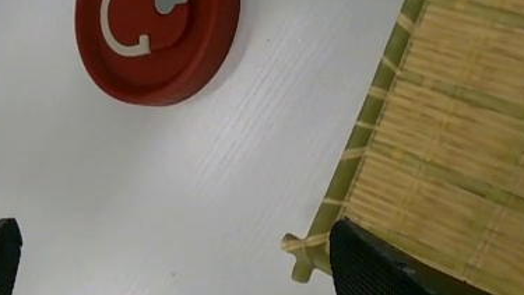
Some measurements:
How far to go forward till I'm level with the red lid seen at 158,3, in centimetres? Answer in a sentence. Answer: The gripper's remaining advance to be level with the red lid seen at 158,3 is 19.1cm.
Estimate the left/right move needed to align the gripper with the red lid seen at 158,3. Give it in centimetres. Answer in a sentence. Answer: The lateral shift required before the jaws line up with the red lid seen at 158,3 is 1.0cm left.
